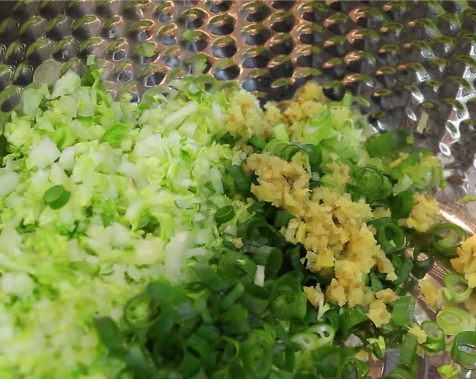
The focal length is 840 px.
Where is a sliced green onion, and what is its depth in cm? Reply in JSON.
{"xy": [387, 143], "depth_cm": 23.6}
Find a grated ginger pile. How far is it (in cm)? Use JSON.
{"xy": [326, 232], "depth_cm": 20.5}
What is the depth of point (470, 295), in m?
0.225
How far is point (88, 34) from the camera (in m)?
0.225
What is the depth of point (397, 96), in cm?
24.3
